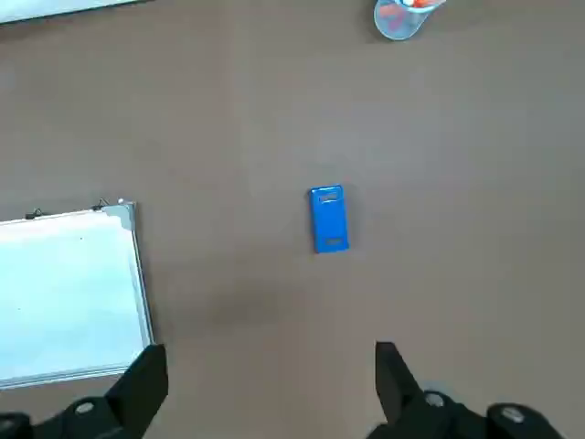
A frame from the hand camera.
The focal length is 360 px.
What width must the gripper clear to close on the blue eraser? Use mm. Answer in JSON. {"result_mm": 54}
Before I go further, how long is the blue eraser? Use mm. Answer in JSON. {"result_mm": 108}
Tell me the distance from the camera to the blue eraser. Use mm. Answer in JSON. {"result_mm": 579}
